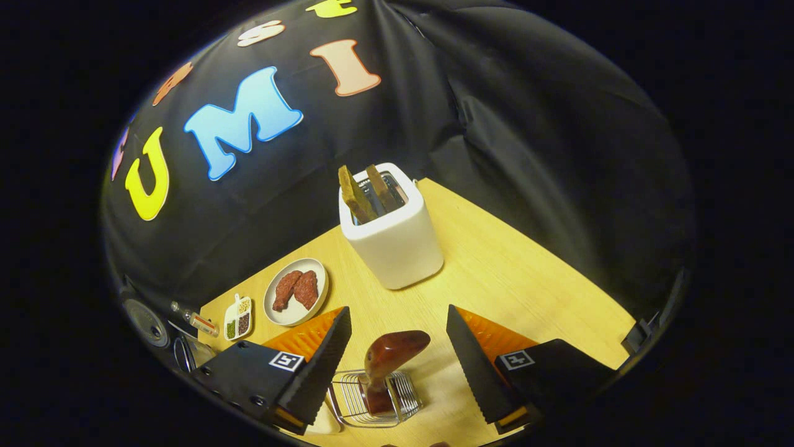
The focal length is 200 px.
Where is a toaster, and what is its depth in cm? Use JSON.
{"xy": [394, 233], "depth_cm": 25.0}
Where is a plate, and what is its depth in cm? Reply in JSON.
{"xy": [291, 317], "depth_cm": 34.6}
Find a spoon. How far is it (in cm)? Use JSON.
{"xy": [388, 360], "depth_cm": 9.1}
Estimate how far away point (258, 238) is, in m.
0.553
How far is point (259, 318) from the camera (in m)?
0.373
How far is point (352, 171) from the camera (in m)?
0.628
